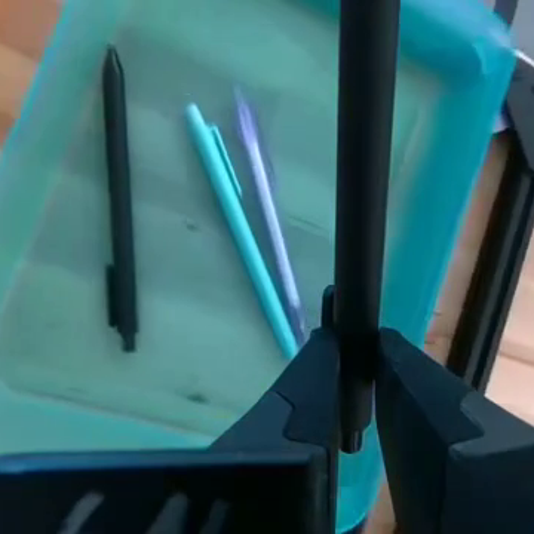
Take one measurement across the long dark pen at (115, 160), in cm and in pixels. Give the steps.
Actual size ~ 14.6 cm
Endpoints: (110, 48), (124, 348)
Size in the image = sqrt((124 - 110)**2 + (348 - 48)**2) = 300 px
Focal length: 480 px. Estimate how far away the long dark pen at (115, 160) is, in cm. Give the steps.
Distance from the camera = focal length * actual size / size in the image = 480 * 14.6 / 300 = 23.4 cm
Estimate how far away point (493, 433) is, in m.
0.061
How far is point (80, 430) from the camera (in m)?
0.237
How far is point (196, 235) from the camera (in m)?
0.252
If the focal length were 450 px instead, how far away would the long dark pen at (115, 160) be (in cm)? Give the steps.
Distance from the camera = focal length * actual size / size in the image = 450 * 14.6 / 300 = 21.9 cm
